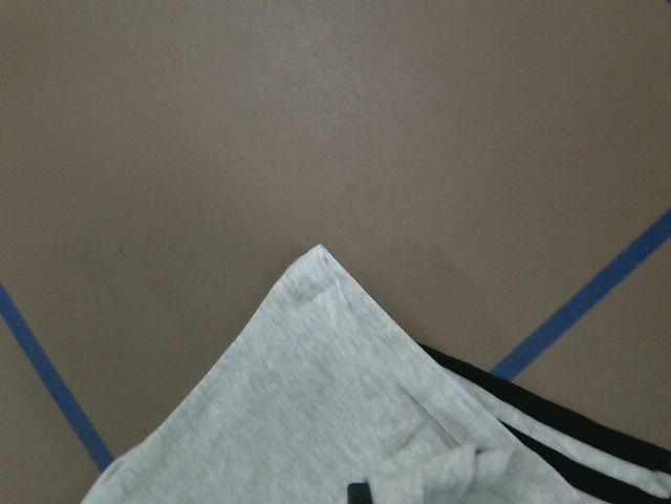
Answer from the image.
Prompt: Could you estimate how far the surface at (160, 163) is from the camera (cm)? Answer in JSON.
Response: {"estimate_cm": 28.8}

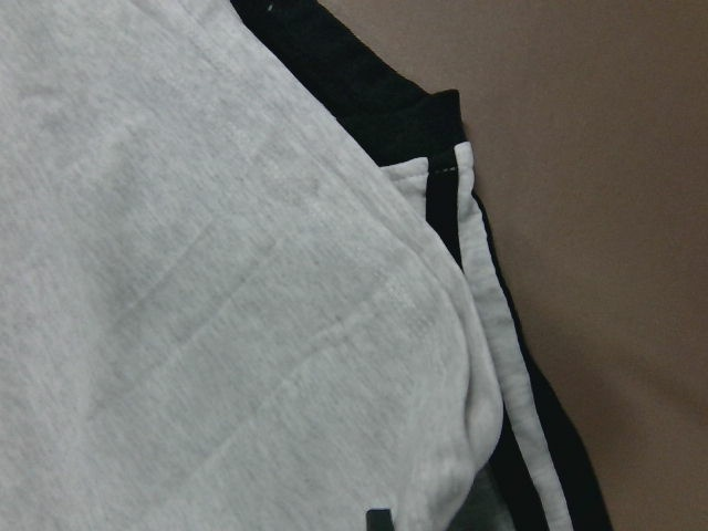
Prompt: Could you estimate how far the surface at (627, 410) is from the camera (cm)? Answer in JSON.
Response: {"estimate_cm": 17.1}

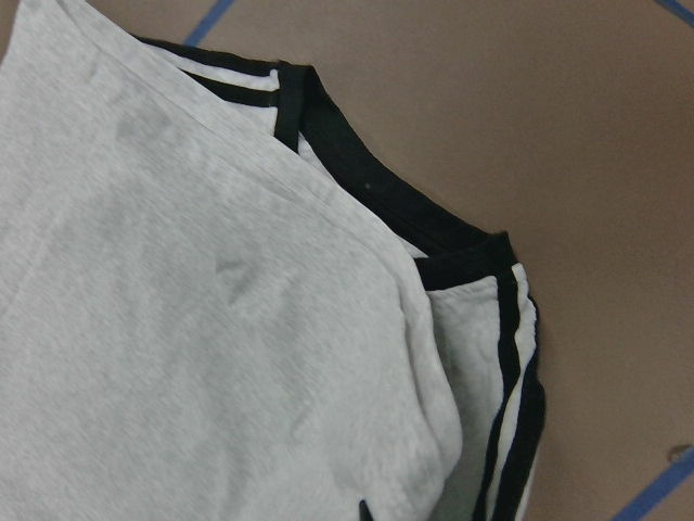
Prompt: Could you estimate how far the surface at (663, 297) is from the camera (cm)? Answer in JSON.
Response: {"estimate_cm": 27.7}

